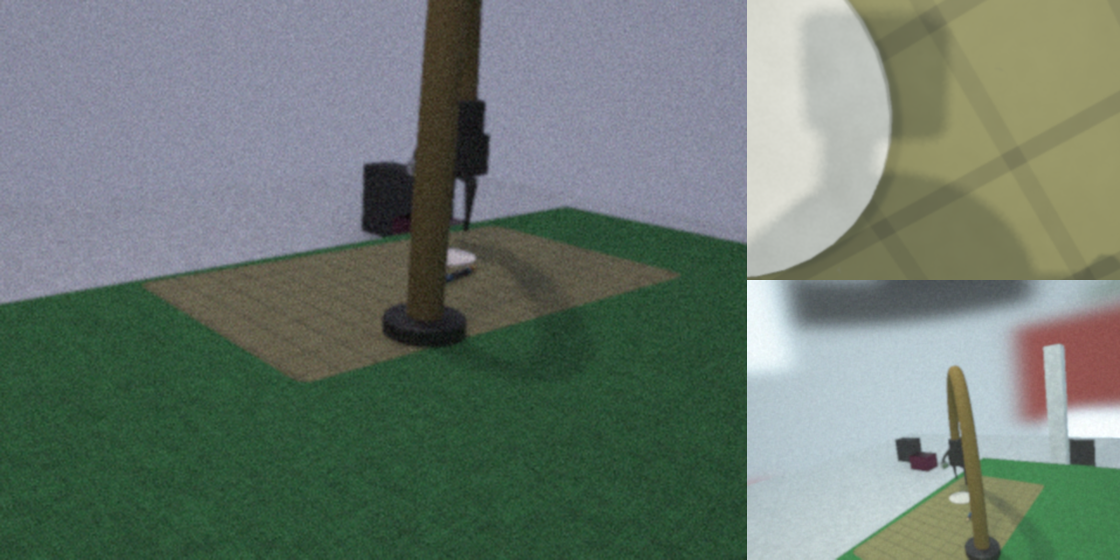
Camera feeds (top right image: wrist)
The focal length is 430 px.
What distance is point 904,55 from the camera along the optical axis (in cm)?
11.0

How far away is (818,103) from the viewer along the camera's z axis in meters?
0.111

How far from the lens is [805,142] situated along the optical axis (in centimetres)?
11.5

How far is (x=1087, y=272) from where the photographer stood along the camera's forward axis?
0.123 m

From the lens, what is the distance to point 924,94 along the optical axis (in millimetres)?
112

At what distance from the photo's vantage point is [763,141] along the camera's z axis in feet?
0.379
